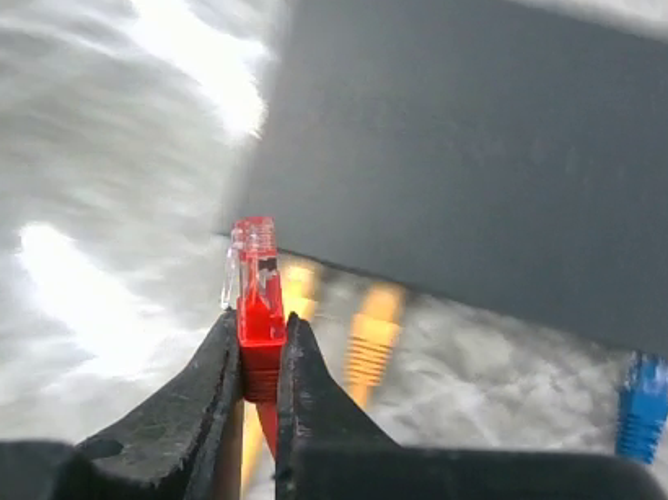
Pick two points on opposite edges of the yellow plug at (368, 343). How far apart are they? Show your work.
Real size ~ 1.3 cm
Edges: (351, 339), (390, 349)
Apparent size = sqrt((390 - 351)**2 + (349 - 339)**2) = 40 px
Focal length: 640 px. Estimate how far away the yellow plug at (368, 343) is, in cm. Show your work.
Distance = focal length * real size / apparent size = 640 * 1.3 / 40 = 20.8 cm
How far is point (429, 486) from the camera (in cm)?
3.3
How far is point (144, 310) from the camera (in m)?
0.22
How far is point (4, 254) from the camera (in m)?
0.23
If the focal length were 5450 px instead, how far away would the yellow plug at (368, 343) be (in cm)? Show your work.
Distance = focal length * real size / apparent size = 5450 * 1.3 / 40 = 177.1 cm
